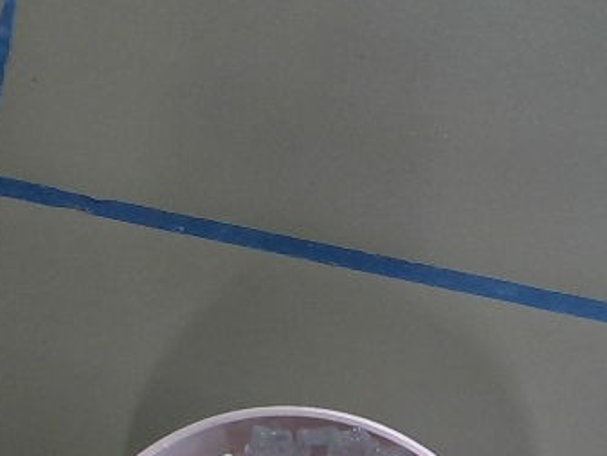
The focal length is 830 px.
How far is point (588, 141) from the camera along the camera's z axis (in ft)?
1.319

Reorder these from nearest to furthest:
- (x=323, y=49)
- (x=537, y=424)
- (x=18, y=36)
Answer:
1. (x=537, y=424)
2. (x=323, y=49)
3. (x=18, y=36)

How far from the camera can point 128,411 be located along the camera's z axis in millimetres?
440

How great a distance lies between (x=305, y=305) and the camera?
42.5 centimetres

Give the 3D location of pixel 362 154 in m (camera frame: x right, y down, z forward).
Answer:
(0.030, -0.038, 0.423)

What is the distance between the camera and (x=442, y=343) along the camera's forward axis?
411mm

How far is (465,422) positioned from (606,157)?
0.150 m

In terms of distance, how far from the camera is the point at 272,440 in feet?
1.206

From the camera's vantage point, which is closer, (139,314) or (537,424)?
(537,424)

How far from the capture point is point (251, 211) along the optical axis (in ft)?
1.418

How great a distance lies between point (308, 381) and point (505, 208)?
13.2 centimetres

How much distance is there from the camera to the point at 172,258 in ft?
1.440

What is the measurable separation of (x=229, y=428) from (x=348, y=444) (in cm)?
5.5

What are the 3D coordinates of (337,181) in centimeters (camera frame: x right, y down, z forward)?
(1.8, -2.4, 42.5)

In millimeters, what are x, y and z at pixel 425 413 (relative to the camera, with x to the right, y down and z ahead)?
(61, 93, 411)

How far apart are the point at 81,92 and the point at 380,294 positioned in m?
0.188

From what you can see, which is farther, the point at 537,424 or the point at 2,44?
the point at 2,44

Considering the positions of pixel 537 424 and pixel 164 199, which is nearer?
pixel 537 424

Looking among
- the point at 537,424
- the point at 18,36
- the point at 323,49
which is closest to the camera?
the point at 537,424

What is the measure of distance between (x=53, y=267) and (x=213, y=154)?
10.2 cm

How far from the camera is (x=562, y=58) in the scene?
40.6cm

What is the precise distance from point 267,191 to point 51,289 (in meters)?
0.123

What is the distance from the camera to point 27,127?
1.495 ft
